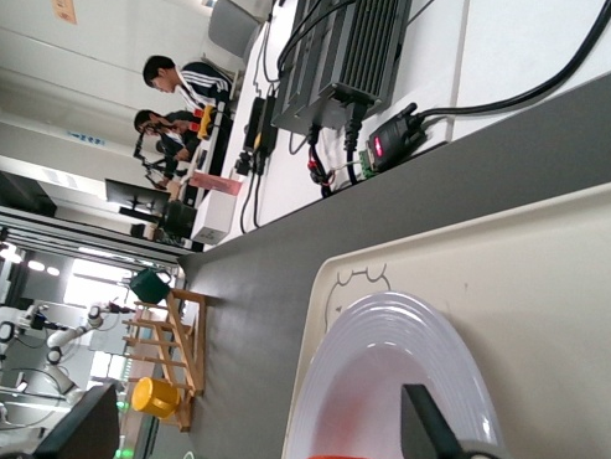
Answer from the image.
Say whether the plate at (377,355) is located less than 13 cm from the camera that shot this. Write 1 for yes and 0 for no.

0

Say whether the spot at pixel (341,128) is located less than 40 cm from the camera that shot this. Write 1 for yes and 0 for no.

0

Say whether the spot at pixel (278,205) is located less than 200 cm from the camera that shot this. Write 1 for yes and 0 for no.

1

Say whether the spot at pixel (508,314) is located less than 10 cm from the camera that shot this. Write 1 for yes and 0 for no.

0

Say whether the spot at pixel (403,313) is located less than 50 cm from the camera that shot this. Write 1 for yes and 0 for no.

1

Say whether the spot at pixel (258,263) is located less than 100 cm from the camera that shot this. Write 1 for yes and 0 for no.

1

